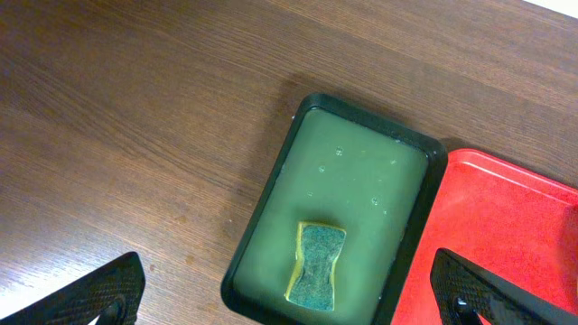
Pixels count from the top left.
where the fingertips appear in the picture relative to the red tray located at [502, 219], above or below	below
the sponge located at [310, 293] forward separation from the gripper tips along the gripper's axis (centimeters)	16
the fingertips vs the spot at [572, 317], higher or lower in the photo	higher
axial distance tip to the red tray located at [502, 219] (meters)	0.23
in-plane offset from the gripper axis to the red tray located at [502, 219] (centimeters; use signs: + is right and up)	(27, -16)
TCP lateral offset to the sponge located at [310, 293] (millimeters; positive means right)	24
